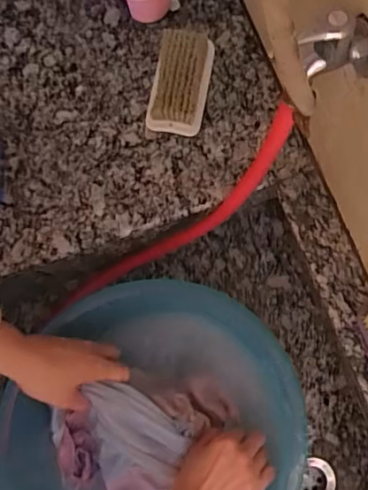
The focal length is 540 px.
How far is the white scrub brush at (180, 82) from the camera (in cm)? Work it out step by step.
Edge pixels: (192, 30), (170, 135)
Actual size across the view ≈ 13.4 cm
Size in pixels = √((192 − 170)² + (135 − 30)²) = 107 px
Depth = focal length × actual size / size in pixels = 540 × 13.4 / 107 = 67.6 cm
